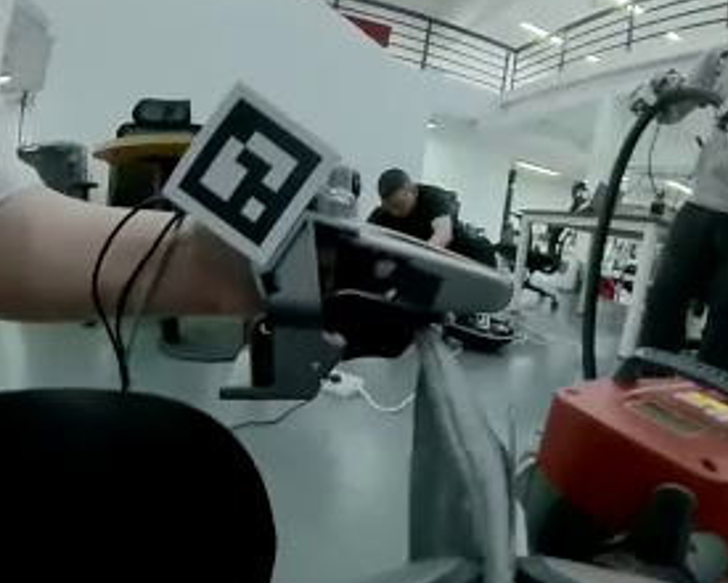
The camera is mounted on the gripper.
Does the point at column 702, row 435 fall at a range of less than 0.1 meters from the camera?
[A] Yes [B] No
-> [B] No
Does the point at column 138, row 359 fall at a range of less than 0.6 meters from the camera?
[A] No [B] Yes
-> [A] No
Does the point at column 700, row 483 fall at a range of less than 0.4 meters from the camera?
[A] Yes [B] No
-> [A] Yes
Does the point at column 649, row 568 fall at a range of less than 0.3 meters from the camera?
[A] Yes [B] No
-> [A] Yes
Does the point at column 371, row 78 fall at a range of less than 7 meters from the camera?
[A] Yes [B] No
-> [A] Yes
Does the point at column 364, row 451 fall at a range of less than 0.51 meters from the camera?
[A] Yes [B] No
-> [B] No
